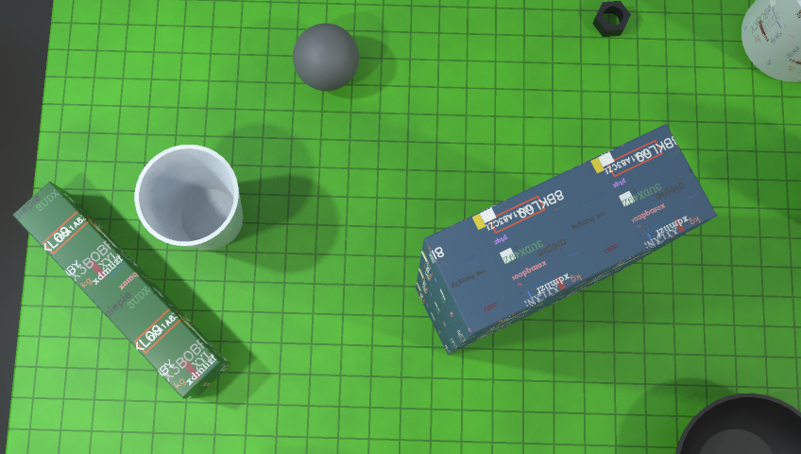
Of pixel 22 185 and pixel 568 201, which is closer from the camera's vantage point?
pixel 568 201

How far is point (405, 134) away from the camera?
29.30 inches

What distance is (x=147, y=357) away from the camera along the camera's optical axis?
66.4 cm

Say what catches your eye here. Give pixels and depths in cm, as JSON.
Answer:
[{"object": "ball", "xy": [326, 57], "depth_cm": 70.2}, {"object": "nut", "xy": [613, 9], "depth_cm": 75.8}]

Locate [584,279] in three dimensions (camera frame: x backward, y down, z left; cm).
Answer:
(-49.0, 2.8, -10.0)

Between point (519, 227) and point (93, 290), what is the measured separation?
34.8 centimetres

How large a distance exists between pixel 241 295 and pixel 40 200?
0.552ft

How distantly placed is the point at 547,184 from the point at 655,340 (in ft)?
0.89

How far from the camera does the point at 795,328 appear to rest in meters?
0.72

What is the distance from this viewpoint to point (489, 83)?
29.63 inches

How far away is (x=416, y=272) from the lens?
72.3 cm

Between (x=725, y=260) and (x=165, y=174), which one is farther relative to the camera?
(x=725, y=260)

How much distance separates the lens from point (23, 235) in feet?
5.41

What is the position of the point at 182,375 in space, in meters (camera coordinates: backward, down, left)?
(-0.662, 0.109, 0.160)

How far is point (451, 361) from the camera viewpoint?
2.329ft

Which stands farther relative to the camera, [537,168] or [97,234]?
[537,168]

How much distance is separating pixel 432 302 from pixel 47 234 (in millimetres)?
297

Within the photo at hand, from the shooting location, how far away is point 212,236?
64.1 cm
